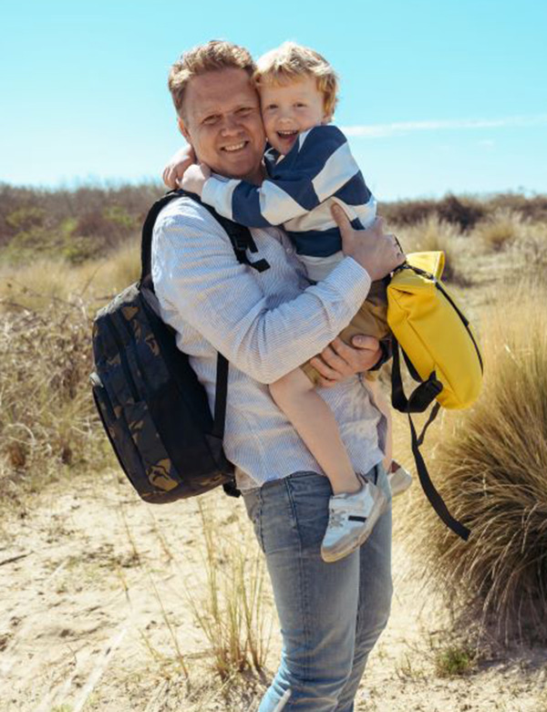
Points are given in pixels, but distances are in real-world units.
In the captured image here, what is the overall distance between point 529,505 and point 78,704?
84.1 inches

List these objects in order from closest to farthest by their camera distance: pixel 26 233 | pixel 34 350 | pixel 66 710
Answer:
1. pixel 66 710
2. pixel 34 350
3. pixel 26 233

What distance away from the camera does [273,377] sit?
1954 millimetres

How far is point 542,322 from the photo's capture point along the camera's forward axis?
166 inches

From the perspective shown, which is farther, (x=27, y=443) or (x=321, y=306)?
(x=27, y=443)

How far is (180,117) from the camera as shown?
2.32 m

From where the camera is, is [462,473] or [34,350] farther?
[34,350]

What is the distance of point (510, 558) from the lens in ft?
12.2

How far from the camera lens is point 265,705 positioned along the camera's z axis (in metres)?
2.11

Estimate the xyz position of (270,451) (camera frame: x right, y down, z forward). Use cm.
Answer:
(-1, 24, 204)

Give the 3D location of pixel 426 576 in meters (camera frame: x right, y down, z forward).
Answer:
(0.75, 1.09, 4.02)

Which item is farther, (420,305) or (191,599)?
(191,599)

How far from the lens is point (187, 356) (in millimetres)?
2145

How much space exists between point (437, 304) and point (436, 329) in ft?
0.23

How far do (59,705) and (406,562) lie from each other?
1.81 m

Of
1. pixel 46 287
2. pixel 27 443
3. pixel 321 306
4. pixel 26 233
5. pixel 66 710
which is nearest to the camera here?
pixel 321 306

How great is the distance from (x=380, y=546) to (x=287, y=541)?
0.40 metres

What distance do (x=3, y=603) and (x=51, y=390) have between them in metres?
2.61

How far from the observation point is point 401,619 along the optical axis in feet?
13.0

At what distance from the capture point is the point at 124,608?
4.09 m

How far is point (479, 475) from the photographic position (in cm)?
389

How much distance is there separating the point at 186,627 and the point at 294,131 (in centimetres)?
255

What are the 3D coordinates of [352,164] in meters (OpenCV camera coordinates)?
(0.22, -0.54, 2.28)
